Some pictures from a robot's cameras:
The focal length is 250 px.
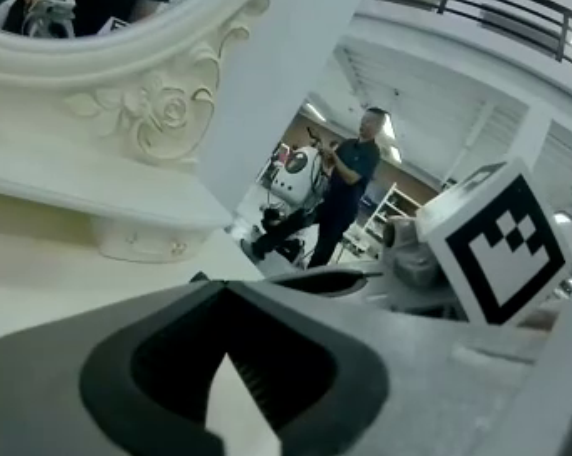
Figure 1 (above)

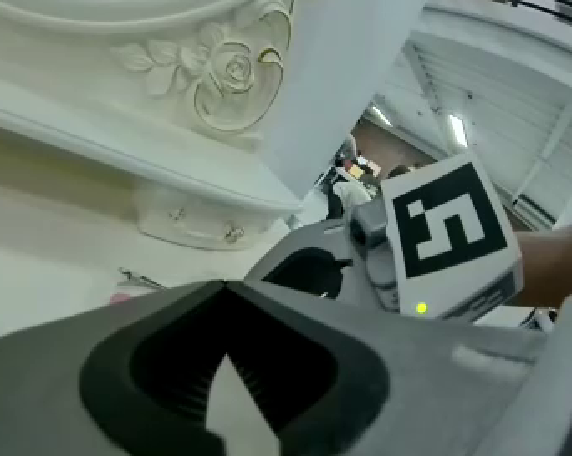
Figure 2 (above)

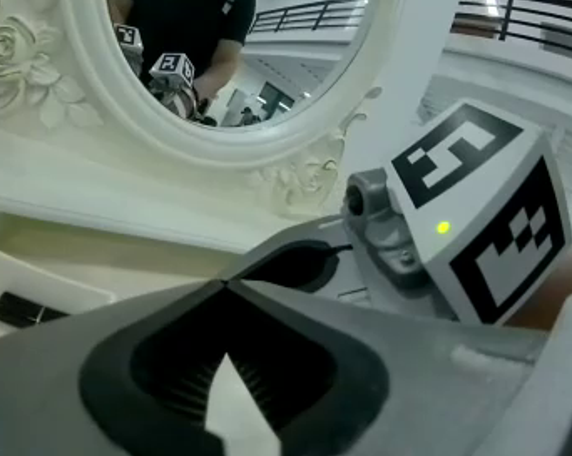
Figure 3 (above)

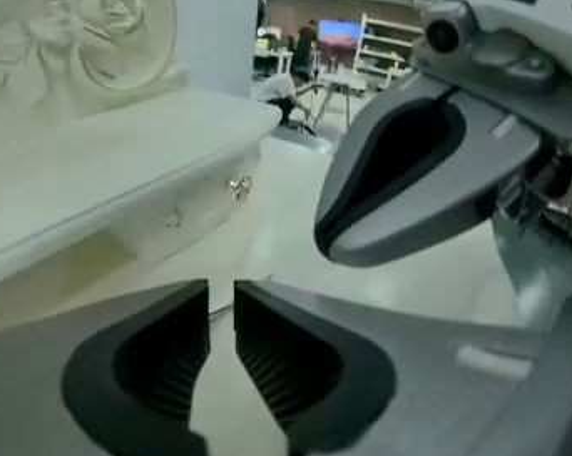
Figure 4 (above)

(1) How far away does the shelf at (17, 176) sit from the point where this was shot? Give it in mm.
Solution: 94 millimetres.
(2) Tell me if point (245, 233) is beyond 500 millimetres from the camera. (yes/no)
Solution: No.
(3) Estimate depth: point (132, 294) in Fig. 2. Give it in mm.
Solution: 185 millimetres.
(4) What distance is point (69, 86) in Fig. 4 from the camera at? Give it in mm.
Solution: 129 millimetres.
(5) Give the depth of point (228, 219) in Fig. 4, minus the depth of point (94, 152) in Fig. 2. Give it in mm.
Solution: 101 millimetres.
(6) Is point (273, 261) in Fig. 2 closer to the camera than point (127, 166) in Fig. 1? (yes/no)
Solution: Yes.
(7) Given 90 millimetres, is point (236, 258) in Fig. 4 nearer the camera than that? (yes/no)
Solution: No.
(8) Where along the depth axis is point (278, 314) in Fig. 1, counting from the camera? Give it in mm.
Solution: 89 millimetres.
